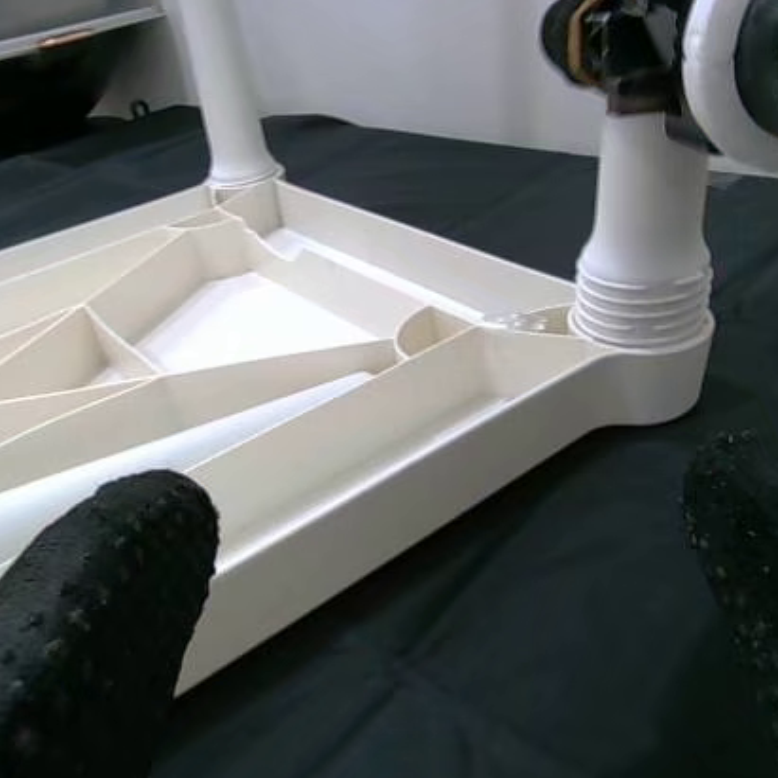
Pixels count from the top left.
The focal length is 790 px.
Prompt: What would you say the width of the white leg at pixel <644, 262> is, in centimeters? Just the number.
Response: 3.5

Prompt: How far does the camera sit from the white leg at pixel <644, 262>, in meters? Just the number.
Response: 0.258

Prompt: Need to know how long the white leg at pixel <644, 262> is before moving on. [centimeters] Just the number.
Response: 7.5

